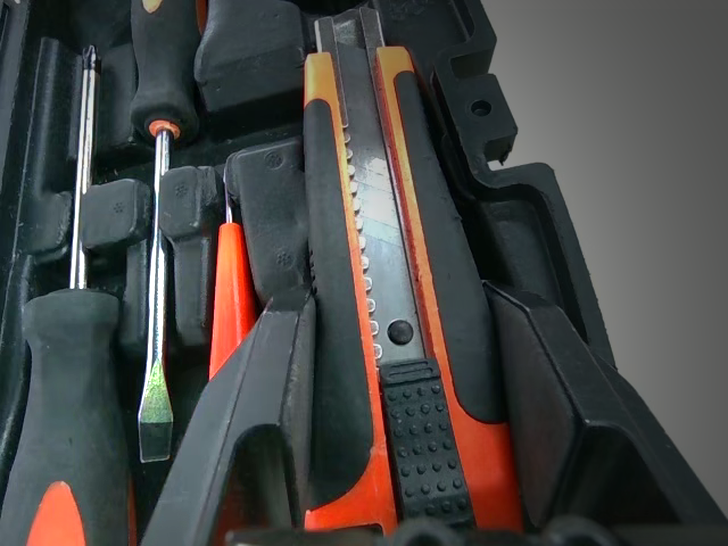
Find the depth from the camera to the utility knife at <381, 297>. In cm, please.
The distance between the lens and the utility knife at <381, 297> is 10.0 cm.
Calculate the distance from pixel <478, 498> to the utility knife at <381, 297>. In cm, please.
Pixel <478, 498> and the utility knife at <381, 297> are 4.4 cm apart.
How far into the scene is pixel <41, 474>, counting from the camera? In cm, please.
Pixel <41, 474> sits 9.2 cm from the camera.
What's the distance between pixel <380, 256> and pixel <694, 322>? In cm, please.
As the crow flies, pixel <380, 256> to pixel <694, 322> is 7.8 cm.
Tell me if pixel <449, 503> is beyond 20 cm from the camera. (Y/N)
N
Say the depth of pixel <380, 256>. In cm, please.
The distance from the camera to pixel <380, 256> is 10.5 cm.
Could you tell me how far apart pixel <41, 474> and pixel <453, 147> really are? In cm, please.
In the real scene, pixel <41, 474> and pixel <453, 147> are separated by 11.4 cm, point to point.
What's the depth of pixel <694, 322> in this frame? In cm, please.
The camera sees pixel <694, 322> at a depth of 10.8 cm.
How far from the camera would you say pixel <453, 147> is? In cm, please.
In camera coordinates, pixel <453, 147> has a depth of 10.7 cm.
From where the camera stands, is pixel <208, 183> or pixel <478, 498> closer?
Of the two, pixel <208, 183> and pixel <478, 498>, the one nearest the camera is pixel <478, 498>.
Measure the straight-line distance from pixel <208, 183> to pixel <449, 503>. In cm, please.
The direct distance between pixel <208, 183> and pixel <449, 503> works out to 9.3 cm.
